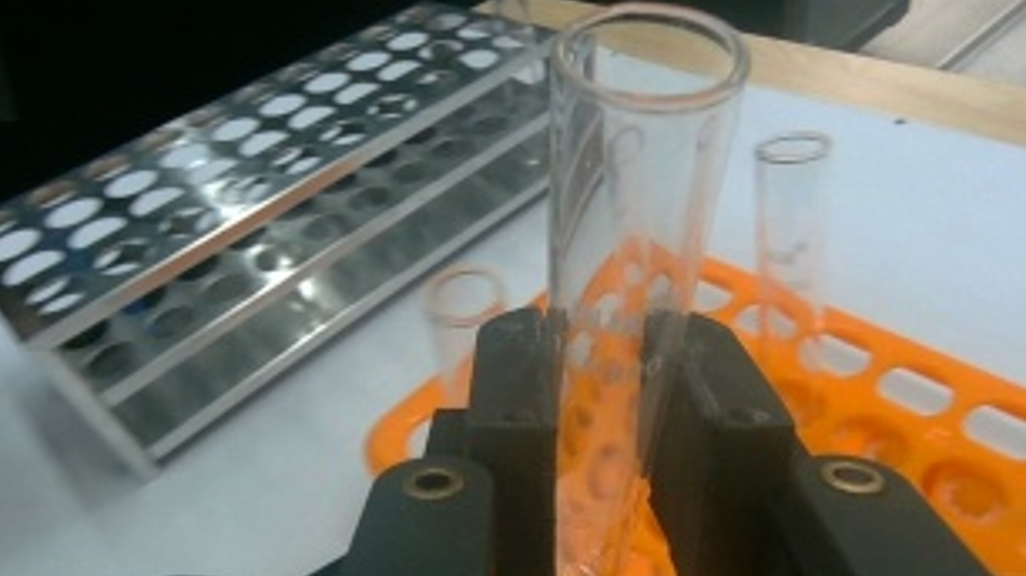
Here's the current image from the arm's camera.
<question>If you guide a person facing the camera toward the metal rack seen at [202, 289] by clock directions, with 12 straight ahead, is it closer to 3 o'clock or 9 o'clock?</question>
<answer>3 o'clock</answer>
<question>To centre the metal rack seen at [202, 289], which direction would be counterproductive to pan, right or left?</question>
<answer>Right</answer>
